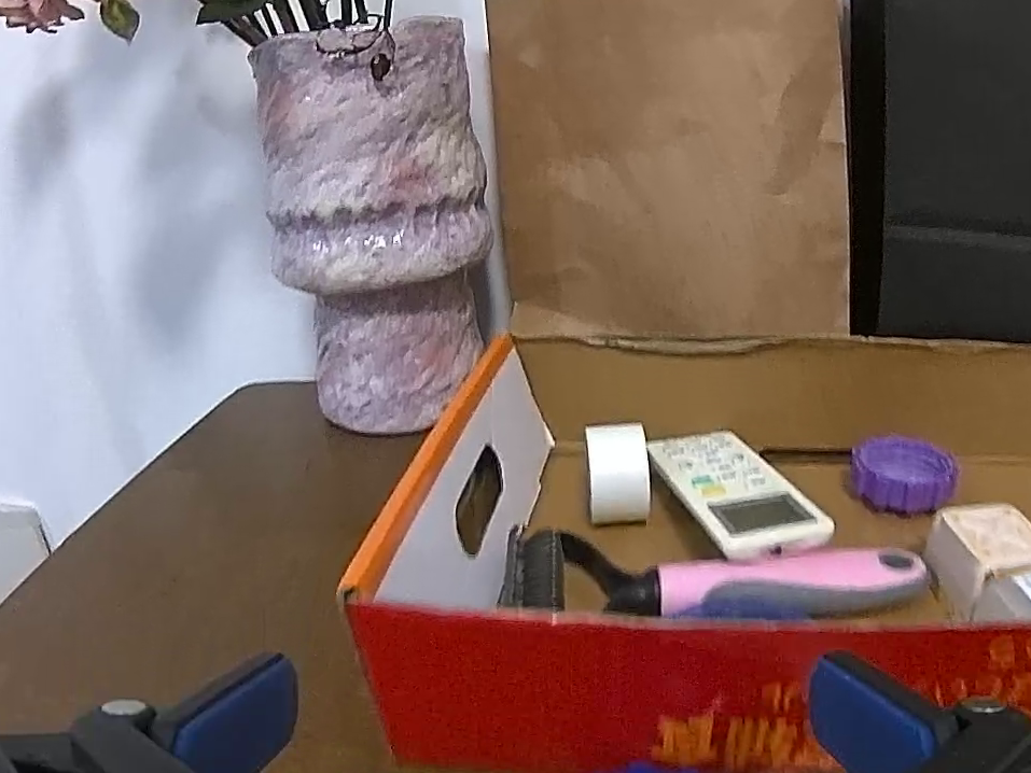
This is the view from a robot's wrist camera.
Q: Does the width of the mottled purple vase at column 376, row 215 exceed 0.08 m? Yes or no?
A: Yes.
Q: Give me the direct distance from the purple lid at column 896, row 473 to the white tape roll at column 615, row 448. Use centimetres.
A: 13.8 cm.
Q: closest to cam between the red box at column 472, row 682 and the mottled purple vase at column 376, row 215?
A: The red box.
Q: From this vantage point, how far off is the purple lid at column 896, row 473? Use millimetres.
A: 361 mm.
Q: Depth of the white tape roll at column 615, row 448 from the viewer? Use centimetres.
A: 35.2 cm.
